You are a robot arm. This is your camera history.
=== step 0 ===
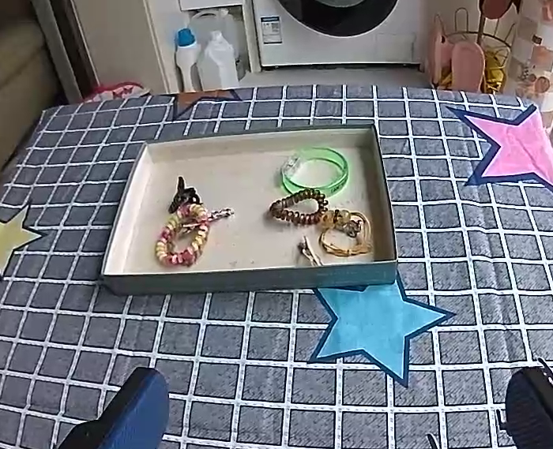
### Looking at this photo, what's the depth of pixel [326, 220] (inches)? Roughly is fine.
About 20 inches.

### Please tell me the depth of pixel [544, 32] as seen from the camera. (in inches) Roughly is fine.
40 inches from the camera.

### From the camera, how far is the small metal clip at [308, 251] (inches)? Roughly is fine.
It's about 19 inches away.

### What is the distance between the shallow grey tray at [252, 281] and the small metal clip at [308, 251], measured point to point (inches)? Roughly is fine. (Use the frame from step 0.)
roughly 3 inches

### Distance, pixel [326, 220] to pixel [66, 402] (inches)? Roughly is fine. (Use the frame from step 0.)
Just about 13 inches.

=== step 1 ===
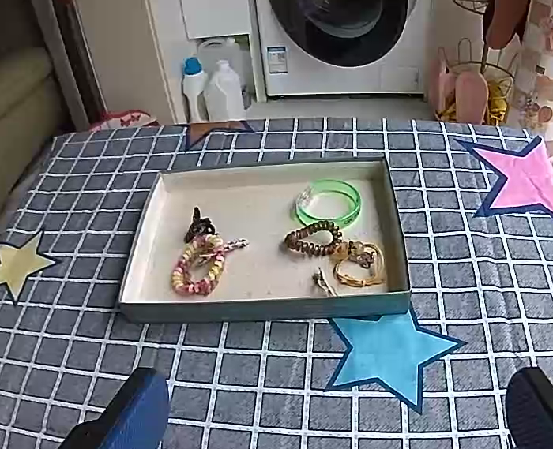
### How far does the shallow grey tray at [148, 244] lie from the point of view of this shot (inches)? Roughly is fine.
22 inches or so.

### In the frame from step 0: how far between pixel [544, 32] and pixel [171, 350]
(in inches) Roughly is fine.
They're about 44 inches apart.

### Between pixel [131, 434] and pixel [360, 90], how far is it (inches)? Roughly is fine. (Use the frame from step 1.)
Looks like 68 inches.

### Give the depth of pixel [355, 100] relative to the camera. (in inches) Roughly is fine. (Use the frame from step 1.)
68 inches or so.

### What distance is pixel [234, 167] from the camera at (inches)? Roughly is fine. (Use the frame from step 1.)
It's about 24 inches away.

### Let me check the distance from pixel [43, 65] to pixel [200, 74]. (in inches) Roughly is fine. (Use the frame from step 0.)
roughly 21 inches

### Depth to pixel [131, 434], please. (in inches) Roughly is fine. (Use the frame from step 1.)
Roughly 4 inches from the viewpoint.

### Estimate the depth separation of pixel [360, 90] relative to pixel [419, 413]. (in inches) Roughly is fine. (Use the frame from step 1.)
Pixel [360, 90] is farther by 52 inches.

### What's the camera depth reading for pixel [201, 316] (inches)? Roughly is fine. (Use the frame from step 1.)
I'd say 19 inches.

